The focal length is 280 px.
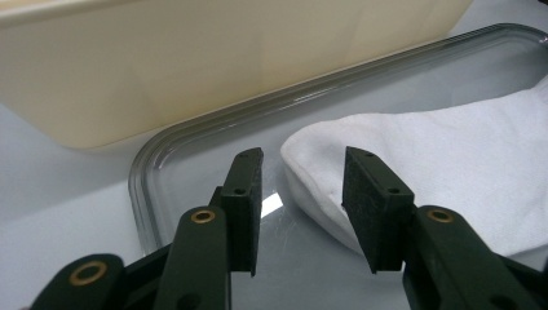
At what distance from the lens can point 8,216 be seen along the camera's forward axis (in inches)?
5.07

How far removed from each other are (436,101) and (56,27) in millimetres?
192

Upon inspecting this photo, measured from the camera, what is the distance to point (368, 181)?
0.261ft

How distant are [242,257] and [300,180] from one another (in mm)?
44

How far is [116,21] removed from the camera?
3.78 inches

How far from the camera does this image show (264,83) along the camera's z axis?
0.515 ft

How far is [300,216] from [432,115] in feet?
0.309

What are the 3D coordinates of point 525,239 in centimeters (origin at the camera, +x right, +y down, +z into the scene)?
(11.3, 3.8, 12.6)

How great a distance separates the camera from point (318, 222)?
127mm

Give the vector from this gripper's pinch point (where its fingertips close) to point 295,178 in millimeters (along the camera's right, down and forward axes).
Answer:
(-1, 2, 4)

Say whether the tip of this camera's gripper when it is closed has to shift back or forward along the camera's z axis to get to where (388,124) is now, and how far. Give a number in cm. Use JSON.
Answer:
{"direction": "forward", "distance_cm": 2.6}

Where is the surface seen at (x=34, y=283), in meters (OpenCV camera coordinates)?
(-0.099, 0.053, 0.115)

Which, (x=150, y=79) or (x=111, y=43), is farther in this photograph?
(x=150, y=79)

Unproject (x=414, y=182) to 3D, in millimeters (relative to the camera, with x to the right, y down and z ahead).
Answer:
(61, 12, 121)

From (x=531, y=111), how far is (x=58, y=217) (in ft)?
0.849

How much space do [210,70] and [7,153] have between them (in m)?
0.117

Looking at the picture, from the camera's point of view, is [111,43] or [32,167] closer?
[111,43]

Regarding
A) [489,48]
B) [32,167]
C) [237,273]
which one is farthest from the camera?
[489,48]

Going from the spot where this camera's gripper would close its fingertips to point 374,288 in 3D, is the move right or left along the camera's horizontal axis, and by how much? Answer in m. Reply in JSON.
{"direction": "right", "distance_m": 0.033}

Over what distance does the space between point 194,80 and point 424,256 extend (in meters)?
0.117

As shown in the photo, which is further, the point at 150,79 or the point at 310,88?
the point at 310,88

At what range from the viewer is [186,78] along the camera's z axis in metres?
0.131

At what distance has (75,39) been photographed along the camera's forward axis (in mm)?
95

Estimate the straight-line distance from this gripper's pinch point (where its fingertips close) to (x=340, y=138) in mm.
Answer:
27

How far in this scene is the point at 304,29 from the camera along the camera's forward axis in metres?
0.137

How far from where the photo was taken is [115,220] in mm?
129

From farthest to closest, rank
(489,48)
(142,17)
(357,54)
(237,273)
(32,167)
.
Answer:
1. (489,48)
2. (357,54)
3. (32,167)
4. (237,273)
5. (142,17)
